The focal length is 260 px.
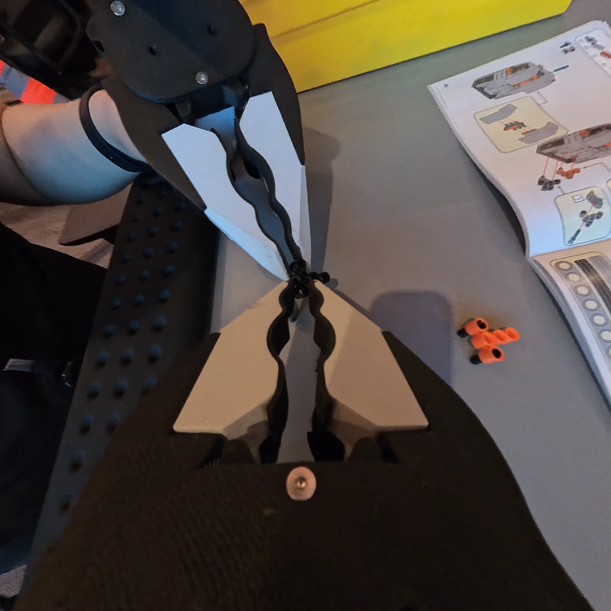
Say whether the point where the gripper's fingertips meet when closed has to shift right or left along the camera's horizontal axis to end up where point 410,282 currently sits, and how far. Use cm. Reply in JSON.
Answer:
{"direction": "right", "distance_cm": 7.2}

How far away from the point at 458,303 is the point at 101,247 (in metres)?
1.722

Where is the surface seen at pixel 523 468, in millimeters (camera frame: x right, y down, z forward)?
(107, 80, 125)

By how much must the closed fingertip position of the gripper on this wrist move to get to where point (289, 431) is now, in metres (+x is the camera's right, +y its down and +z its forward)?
(-0.008, 0.091, 0.005)

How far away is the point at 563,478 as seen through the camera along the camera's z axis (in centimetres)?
12.0

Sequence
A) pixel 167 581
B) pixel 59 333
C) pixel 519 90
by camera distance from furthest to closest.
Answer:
pixel 59 333, pixel 519 90, pixel 167 581

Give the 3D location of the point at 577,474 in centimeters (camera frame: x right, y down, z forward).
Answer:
(12.7, 7.9, 12.0)

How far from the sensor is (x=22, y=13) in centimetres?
134.3

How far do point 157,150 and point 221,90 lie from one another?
0.048m

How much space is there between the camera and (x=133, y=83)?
0.122 m

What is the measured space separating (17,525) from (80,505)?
28.8 centimetres

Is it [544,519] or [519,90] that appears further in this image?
[519,90]

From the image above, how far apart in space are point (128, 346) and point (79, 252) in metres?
1.621

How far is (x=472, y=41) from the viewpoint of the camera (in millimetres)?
230

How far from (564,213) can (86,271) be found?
1.420ft

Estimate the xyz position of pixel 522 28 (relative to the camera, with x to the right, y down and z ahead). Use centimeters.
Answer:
(18.7, -23.9, 22.1)

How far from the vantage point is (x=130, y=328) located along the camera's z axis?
19.1cm

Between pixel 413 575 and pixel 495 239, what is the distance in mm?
186

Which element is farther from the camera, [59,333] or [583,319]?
[59,333]

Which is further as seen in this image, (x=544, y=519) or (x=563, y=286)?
(x=563, y=286)

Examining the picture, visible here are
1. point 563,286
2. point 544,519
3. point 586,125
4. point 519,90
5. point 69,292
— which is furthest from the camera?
point 69,292

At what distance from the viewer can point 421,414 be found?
0.067 metres

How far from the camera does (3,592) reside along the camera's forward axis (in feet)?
0.889

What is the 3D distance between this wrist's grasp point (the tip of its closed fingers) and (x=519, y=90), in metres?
0.231

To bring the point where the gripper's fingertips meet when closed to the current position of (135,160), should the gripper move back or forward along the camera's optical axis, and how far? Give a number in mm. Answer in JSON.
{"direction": "forward", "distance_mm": 83}

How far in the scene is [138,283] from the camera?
0.205 metres

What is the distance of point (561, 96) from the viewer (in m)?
0.187
